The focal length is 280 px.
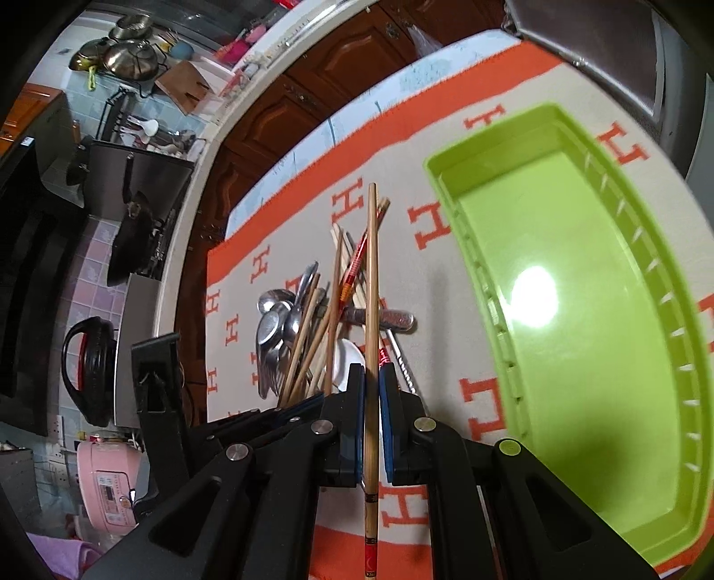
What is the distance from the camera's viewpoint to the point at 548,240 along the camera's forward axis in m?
0.140

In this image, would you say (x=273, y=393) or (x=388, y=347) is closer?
(x=388, y=347)

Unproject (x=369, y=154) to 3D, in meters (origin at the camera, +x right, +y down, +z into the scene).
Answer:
(0.001, -0.167, 0.268)

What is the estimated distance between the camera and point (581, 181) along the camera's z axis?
12.7cm

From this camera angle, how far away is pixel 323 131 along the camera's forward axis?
0.369 m

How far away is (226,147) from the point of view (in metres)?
0.761

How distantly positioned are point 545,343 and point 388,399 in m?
0.101

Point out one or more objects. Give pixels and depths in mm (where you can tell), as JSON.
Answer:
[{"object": "light bamboo chopstick", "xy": [371, 277]}, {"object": "pink rice cooker", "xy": [107, 473]}, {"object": "green tray", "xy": [451, 196]}, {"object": "wooden cabinet", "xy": [313, 103], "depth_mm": 699}, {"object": "black kettle", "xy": [89, 370]}]

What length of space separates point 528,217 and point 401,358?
12.9cm

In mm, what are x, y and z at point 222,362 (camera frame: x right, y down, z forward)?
(-226, 85, 373)

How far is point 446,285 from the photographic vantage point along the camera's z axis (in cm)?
18.0

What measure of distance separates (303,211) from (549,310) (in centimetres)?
28.8

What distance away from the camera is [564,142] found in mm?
129

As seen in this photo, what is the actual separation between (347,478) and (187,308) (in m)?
0.601

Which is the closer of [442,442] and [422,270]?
[442,442]

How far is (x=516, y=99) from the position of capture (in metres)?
0.168

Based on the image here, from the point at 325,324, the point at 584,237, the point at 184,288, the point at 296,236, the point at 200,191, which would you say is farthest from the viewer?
the point at 200,191

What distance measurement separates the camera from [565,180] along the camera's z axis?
135mm
